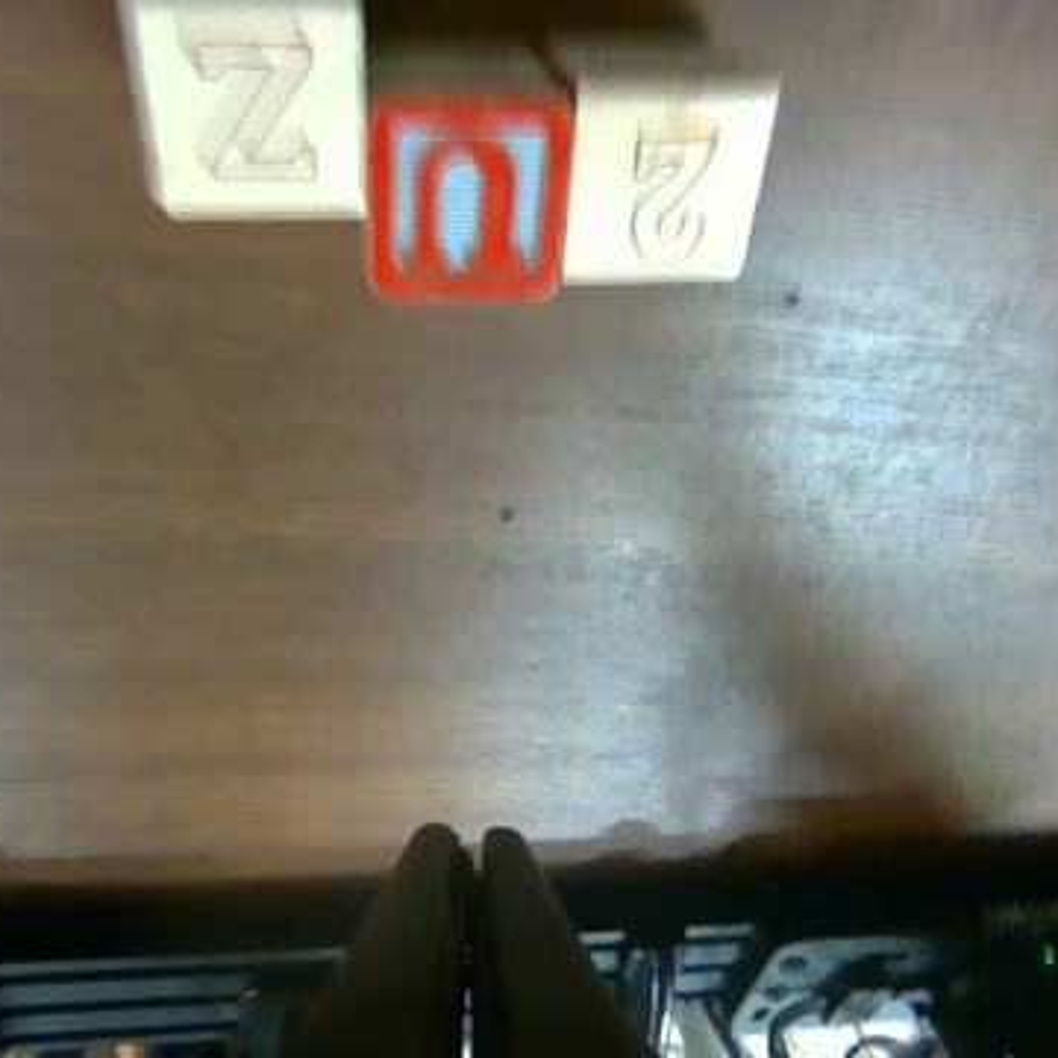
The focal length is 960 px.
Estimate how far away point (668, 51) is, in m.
0.16
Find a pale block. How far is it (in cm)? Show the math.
Location: (248, 69)
Opposite edges: (139, 110), (362, 110)
Size in pixels = 362 − 139 = 223 px
True size ≈ 3.0 cm
Distance from the camera = focal length × true size / size in pixels = 960 × 3.0 / 223 = 12.9 cm
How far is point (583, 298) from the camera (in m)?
0.19
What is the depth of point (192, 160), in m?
0.13
